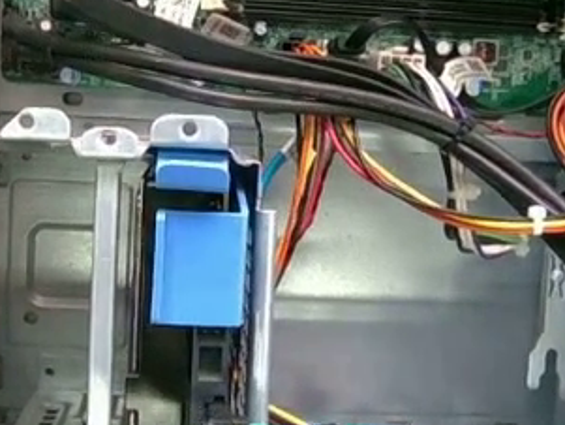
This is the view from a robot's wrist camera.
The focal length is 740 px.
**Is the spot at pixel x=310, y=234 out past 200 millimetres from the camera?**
yes

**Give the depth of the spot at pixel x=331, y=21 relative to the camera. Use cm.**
about 30.0 centimetres

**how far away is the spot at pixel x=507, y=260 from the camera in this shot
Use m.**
about 0.347 metres

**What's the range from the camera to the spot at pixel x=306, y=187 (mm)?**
about 257 millimetres

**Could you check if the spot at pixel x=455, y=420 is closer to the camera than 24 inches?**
yes

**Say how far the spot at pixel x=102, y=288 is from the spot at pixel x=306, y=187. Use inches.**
about 4.1 inches

